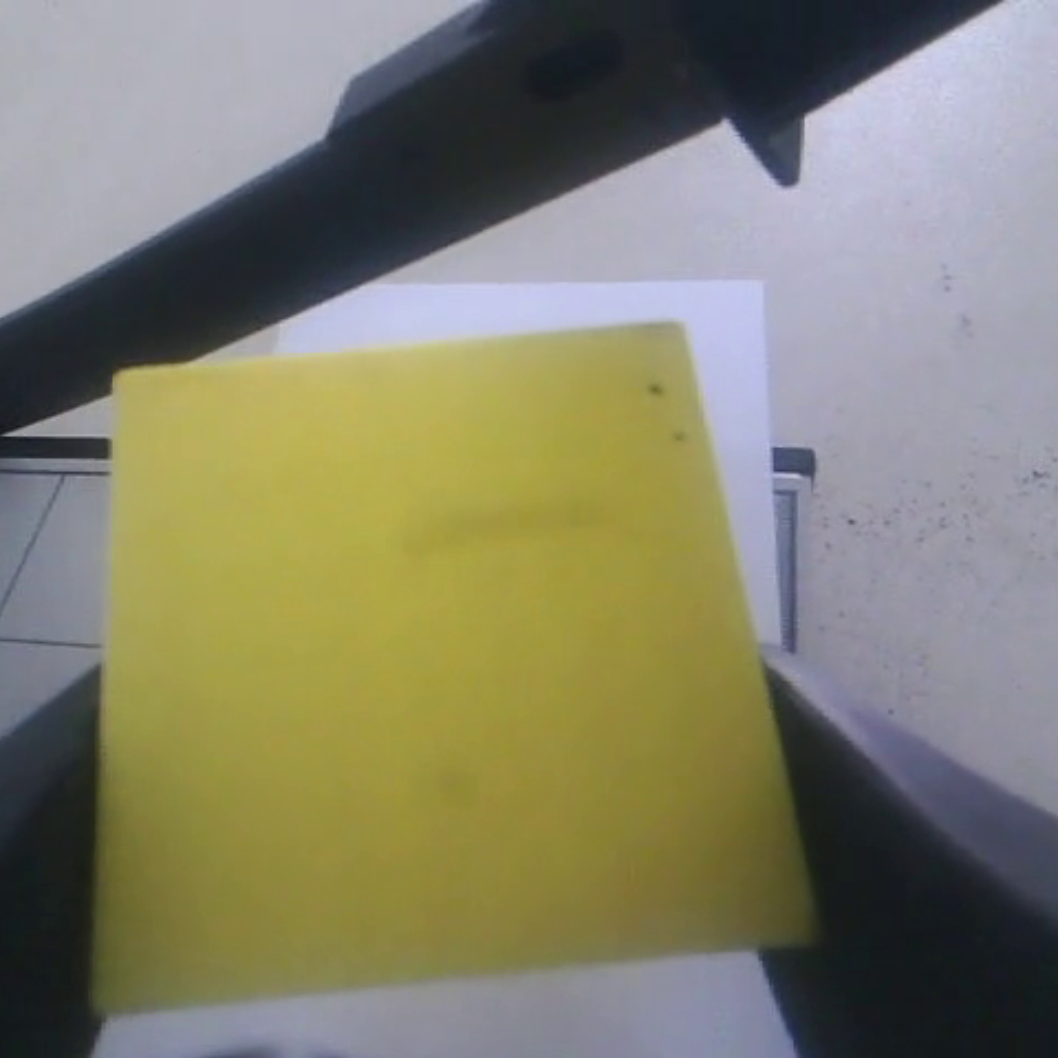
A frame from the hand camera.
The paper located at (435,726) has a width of 6 centimetres.
